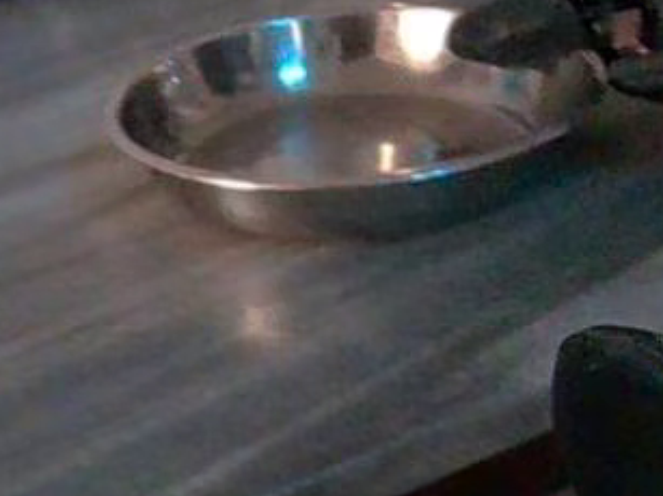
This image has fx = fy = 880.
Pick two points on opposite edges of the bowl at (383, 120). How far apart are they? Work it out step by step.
Real size ~ 14.3 cm
Endpoints: (111, 120), (577, 120)
Size in the image = 577 - 111 = 466 px
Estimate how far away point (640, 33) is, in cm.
25.3
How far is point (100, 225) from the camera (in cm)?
27.1
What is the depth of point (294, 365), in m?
0.20
